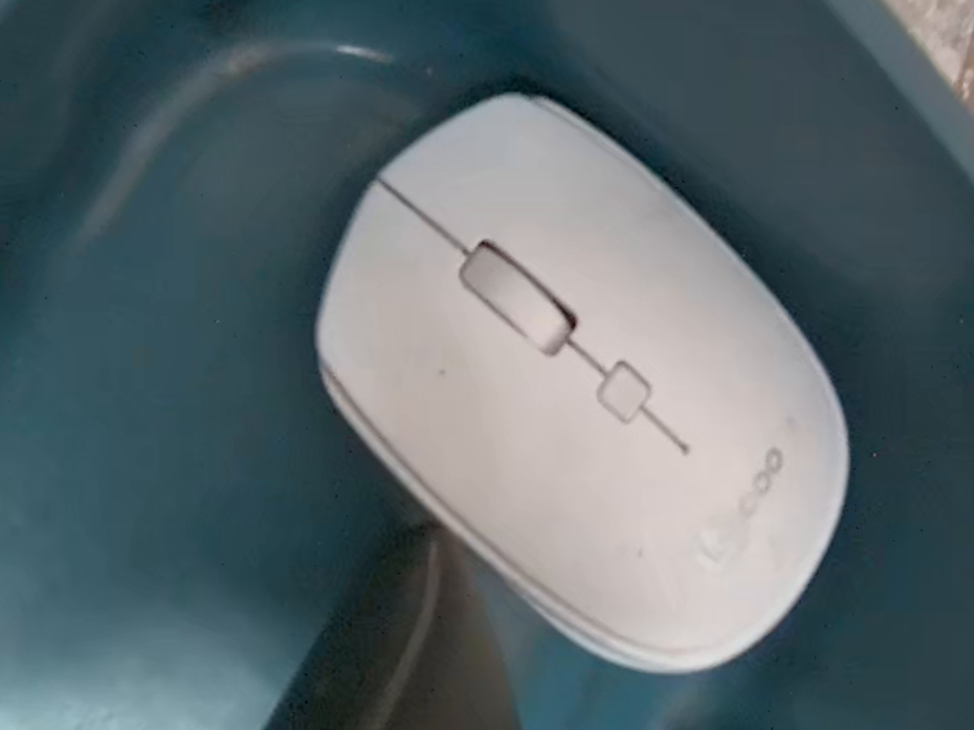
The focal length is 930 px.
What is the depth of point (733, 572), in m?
0.15
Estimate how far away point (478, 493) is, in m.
0.14
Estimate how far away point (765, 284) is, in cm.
15.4
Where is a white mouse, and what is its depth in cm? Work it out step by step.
Position in the image: (583, 385)
Edge pixels: (379, 178), (799, 598)
Apparent size = √((799 - 379)² + (598 - 178)²) = 594 px
Physical size ≈ 9.2 cm
Depth = focal length × physical size / apparent size = 930 × 9.2 / 594 = 14.4 cm
